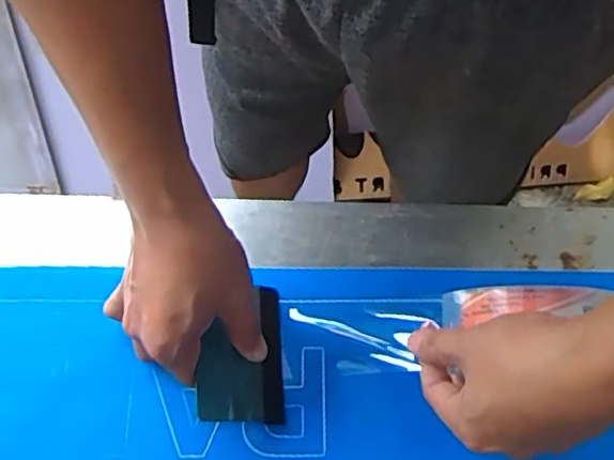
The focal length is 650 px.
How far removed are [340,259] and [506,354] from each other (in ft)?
0.652

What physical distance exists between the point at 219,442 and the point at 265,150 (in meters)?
0.372

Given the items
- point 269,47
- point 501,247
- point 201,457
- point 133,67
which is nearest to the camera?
point 133,67

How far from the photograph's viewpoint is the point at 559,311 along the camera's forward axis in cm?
38.3

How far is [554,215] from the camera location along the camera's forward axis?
516 mm

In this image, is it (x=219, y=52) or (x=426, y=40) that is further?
(x=219, y=52)

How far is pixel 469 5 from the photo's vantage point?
17.43 inches

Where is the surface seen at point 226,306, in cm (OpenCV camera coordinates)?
(-5.1, 4.8, 40.7)

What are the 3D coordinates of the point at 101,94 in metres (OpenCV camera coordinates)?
(-0.108, -0.071, 0.339)

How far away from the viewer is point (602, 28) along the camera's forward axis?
464 millimetres

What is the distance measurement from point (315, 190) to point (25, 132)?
556mm

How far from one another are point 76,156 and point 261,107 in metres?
0.645

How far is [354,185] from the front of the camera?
129.9 centimetres

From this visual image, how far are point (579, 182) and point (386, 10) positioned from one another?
41.20 inches

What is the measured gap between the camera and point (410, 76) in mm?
530

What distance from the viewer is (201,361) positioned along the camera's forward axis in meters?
0.423

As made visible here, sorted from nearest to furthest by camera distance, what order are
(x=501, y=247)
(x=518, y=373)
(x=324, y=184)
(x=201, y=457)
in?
(x=518, y=373) < (x=201, y=457) < (x=501, y=247) < (x=324, y=184)

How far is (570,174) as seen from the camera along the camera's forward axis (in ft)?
4.444

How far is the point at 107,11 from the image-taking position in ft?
1.066

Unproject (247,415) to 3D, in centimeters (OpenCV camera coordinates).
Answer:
(-4.0, 12.6, 43.7)

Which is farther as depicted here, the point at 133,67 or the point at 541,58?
the point at 541,58

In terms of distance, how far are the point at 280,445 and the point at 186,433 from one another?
66 mm

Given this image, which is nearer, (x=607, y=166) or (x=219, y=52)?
(x=219, y=52)
